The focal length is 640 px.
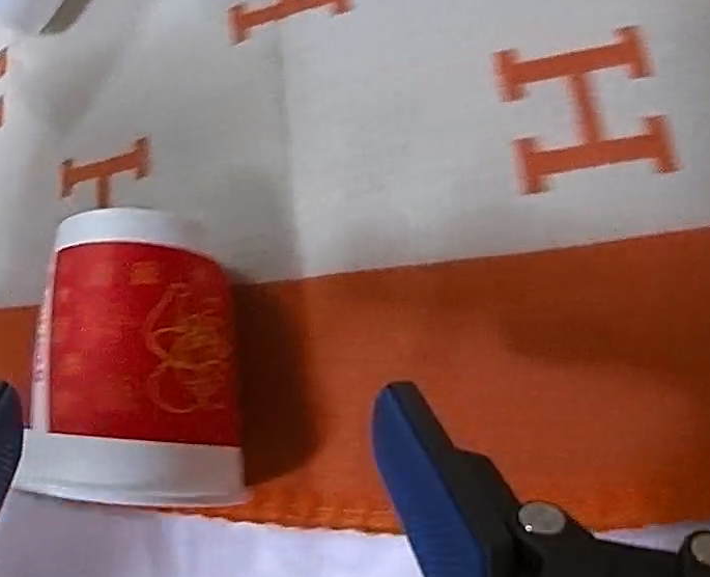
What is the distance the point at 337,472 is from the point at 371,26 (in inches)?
5.42

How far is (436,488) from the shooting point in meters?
0.097

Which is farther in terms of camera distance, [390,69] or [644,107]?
[390,69]

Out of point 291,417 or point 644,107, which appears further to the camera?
point 291,417

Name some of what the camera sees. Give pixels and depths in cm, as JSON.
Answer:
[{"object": "cup", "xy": [138, 359], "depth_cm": 14.9}]

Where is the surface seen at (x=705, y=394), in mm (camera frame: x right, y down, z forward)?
(95, 29, 149)

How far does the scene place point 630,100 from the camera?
16.2 cm

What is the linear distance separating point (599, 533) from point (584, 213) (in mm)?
86

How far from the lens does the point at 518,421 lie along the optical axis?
0.167 metres

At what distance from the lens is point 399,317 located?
181 mm

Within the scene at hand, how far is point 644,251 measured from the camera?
0.159 meters

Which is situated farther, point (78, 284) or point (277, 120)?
point (277, 120)

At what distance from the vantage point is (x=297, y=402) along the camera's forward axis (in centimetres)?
19.0

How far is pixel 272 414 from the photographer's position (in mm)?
193

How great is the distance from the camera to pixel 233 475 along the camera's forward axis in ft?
0.526

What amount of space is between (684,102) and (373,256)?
10.2cm

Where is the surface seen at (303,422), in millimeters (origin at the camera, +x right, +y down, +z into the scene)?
(-15, 40, 189)

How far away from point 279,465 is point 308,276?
0.059m
